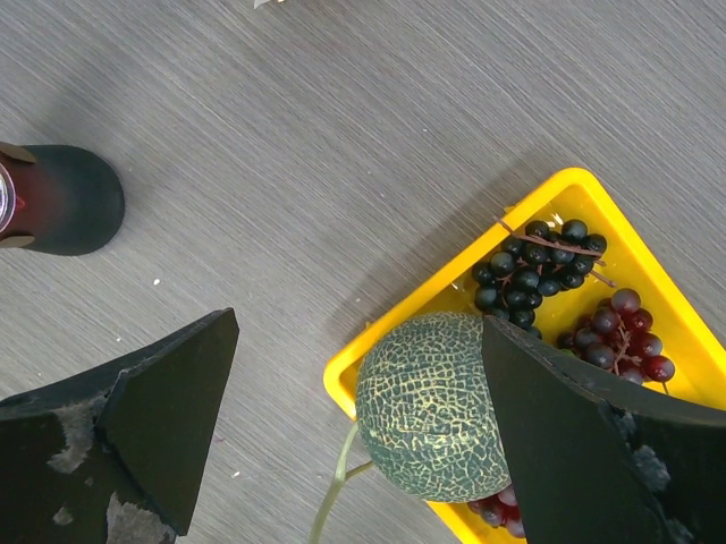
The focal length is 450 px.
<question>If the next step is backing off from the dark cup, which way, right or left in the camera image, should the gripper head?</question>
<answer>Right</answer>
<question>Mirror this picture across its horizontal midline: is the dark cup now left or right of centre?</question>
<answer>Left</answer>
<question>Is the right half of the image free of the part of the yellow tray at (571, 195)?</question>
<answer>No</answer>
